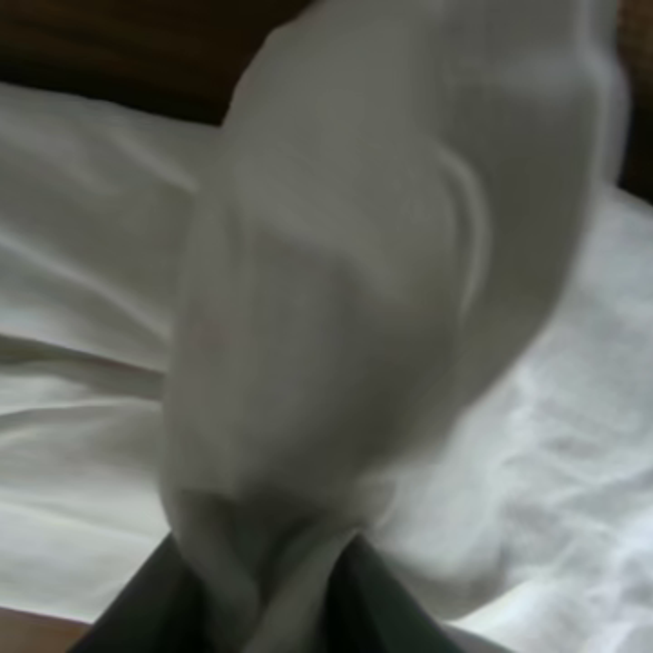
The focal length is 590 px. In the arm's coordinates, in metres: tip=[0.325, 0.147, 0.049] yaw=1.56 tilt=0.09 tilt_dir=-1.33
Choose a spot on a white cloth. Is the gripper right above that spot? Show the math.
White cloth: pixel (617, 517)
Going straight down, the gripper lands at: (281, 381)
Error right in the picture: about 0.086 m
Error up in the picture: about -0.035 m
Picture right, in the arm's axes = (cos(yaw), sin(yaw)) = (cos(1.56), sin(1.56)) = (0.011, 1.000)
Picture up, in the arm's axes = (-sin(yaw), cos(yaw)) = (-1.000, 0.011)
Move = error right * picture right + error up * picture up = 0.086 * (0.011, 1.000) + (-0.035) * (-1.000, 0.011) = (0.036, 0.086) m
Goal = tip + move = (0.325, 0.147) + (0.036, 0.086) = (0.361, 0.233) m
Distance to move = sqrt(0.036^2 + 0.086^2) = 0.093 m
Lined up (within 0.02 m)? 0.093 >= 0.02, so no
